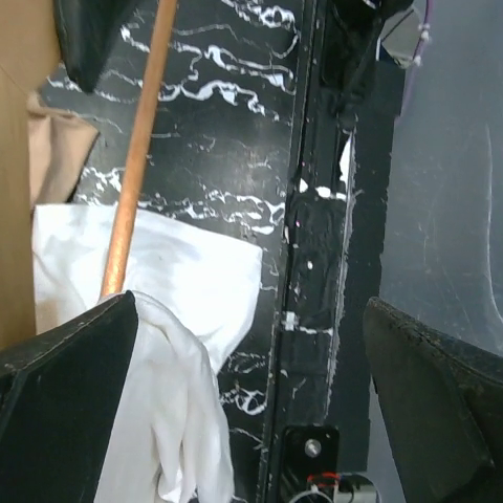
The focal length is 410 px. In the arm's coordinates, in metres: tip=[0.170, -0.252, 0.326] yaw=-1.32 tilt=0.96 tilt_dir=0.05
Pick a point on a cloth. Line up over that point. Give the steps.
Cloth: at (193, 278)
Spot straight below the gripper: (174, 288)
Offset right in the image ≈ 0.020 m
Offset up in the image ≈ 0.010 m
Image right, in the arm's axes = (cos(yaw), sin(yaw)) = (cos(-1.32), sin(-1.32)) = (0.248, -0.969)
Image up, in the arm's axes = (-sin(yaw), cos(yaw)) = (0.969, 0.248)
Move = offset right × image right + offset up × image up = 0.020 × (0.248, -0.969) + 0.010 × (0.969, 0.248) = (0.015, -0.017) m
Goal = tip + move = (0.170, -0.252) + (0.015, -0.017) = (0.185, -0.269) m
Distance to move = √(0.015² + (-0.017)²) = 0.023 m
Lined up to begin with (within 0.02 m)? 0.023 ≥ 0.02, so no
